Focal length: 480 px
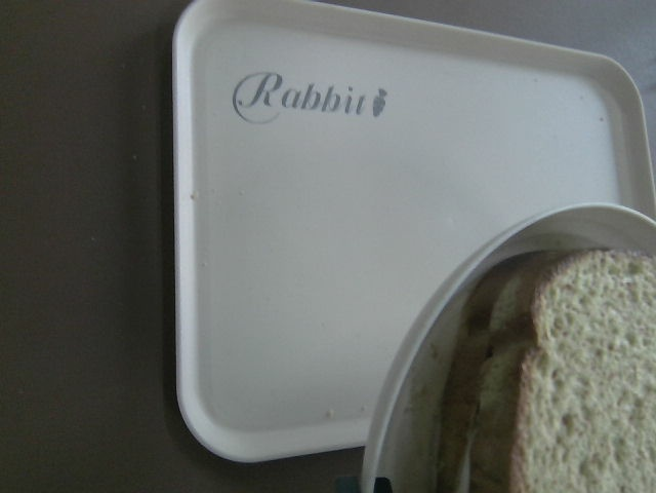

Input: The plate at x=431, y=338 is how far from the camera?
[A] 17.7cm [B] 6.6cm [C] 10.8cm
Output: [A]
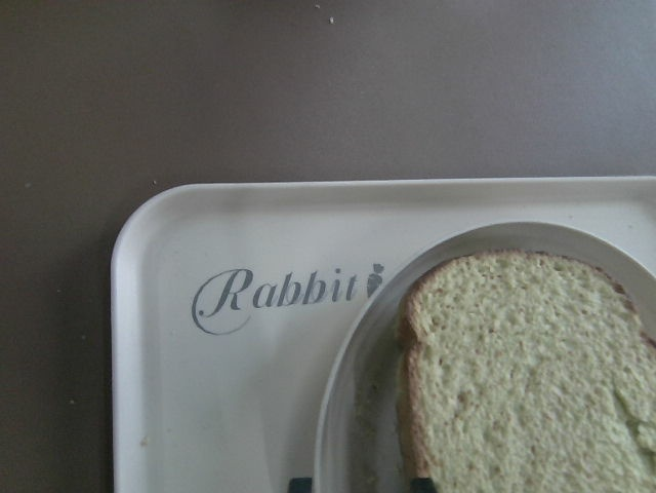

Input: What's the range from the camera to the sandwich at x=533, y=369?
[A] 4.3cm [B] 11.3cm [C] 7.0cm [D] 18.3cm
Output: [D]
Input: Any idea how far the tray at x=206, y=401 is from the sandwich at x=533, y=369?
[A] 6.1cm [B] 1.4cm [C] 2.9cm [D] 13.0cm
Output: [D]
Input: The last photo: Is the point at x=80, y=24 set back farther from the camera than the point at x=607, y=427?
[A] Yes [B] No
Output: [A]
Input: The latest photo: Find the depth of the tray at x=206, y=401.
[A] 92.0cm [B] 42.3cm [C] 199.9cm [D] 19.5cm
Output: [D]
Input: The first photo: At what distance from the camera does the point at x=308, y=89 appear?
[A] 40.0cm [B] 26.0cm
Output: [B]
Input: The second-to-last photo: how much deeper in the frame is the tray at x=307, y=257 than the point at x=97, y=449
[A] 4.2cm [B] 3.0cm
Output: [A]
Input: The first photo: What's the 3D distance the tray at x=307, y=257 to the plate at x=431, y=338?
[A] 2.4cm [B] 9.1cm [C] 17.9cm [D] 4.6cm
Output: [B]
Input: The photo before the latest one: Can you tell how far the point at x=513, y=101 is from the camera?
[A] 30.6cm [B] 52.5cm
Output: [A]
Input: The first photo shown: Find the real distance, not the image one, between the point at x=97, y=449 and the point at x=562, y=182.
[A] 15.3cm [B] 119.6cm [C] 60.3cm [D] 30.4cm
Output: [D]
